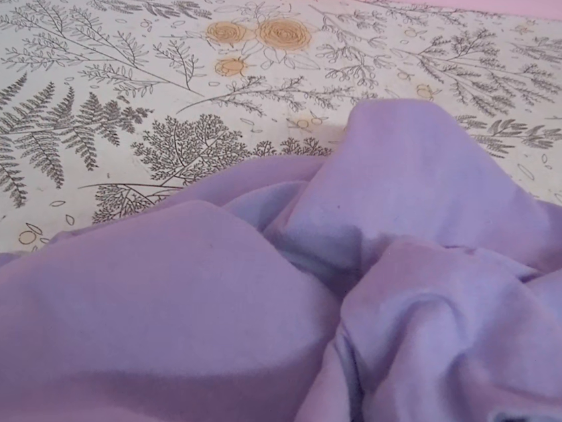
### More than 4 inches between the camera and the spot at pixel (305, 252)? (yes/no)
Yes.

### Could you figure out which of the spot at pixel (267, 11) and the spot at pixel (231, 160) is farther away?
spot at pixel (267, 11)

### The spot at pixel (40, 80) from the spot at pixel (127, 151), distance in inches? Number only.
3.3

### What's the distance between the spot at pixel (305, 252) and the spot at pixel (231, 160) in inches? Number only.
4.3

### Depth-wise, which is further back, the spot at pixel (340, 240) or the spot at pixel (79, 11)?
spot at pixel (79, 11)

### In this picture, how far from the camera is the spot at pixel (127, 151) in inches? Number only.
9.8

